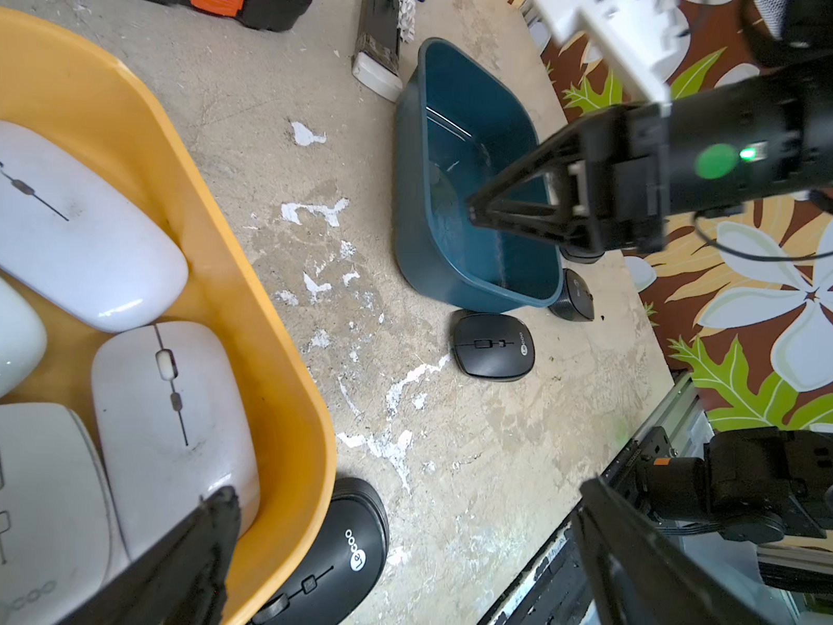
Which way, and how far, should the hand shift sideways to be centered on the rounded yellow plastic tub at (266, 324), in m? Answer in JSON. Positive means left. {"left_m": 0.071}
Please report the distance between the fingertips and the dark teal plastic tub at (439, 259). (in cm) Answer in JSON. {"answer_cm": 18.0}
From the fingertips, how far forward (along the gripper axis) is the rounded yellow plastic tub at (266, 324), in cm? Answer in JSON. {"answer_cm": 8.3}
